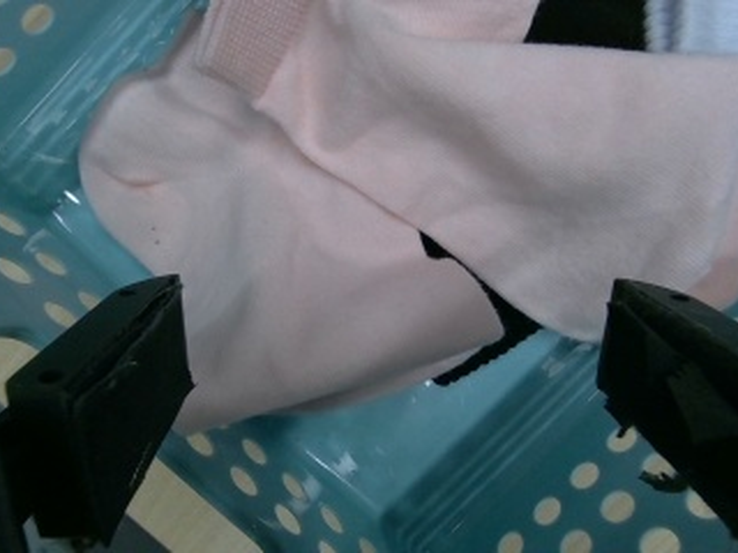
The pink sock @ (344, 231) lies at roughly 136 millimetres from the camera.
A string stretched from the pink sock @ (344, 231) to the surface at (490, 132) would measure 45 millimetres.
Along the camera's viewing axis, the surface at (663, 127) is 119 millimetres out.
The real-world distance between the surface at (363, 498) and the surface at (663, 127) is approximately 138 millimetres.
